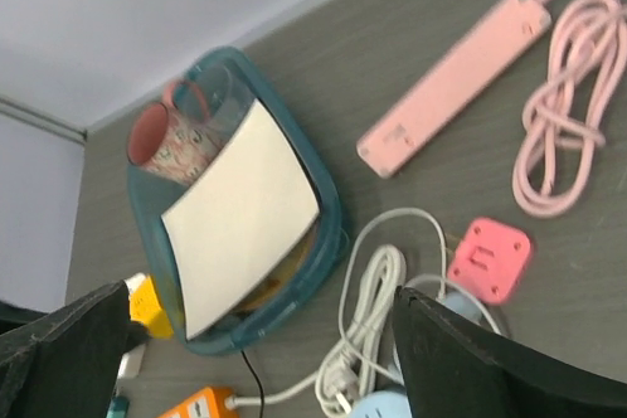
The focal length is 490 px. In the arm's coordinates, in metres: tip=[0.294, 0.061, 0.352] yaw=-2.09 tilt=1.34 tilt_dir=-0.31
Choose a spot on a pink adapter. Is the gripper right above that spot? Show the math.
Pink adapter: pixel (495, 252)
Spot straight below the gripper: (541, 377)
Offset right in the picture ≈ -0.011 m
Offset up in the picture ≈ 0.101 m
Picture right, in the arm's axes = (cos(yaw), sin(yaw)) = (cos(-2.09), sin(-2.09)) = (-0.496, -0.868)
Picture up, in the arm's axes = (-sin(yaw), cos(yaw)) = (0.868, -0.496)
Move = offset right * picture right + offset up * picture up = -0.011 * (-0.496, -0.868) + 0.101 * (0.868, -0.496) = (0.093, -0.041) m
Target = tip + move = (0.294, 0.061) + (0.093, -0.041) = (0.387, 0.020) m
Distance to move = sqrt(0.093^2 + (-0.041)^2) = 0.102 m
Lined up (within 0.02 m)? 0.102 >= 0.02, so no
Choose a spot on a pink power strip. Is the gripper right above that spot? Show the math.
Pink power strip: pixel (518, 22)
Spot straight below the gripper: (541, 377)
Offset right in the picture ≈ 0.050 m (measured in the arm's xy plane; from this camera angle, the point appears left of the landing spot)
Offset up in the picture ≈ 0.290 m
Picture right, in the arm's axes = (cos(yaw), sin(yaw)) = (cos(-2.09), sin(-2.09)) = (-0.496, -0.868)
Picture up, in the arm's axes = (-sin(yaw), cos(yaw)) = (0.868, -0.496)
Move = offset right * picture right + offset up * picture up = 0.050 * (-0.496, -0.868) + 0.290 * (0.868, -0.496) = (0.227, -0.187) m
Target = tip + move = (0.294, 0.061) + (0.227, -0.187) = (0.521, -0.126) m
Distance to move = sqrt(0.227^2 + (-0.187)^2) = 0.294 m
Lined up (within 0.02 m)? 0.294 >= 0.02, so no
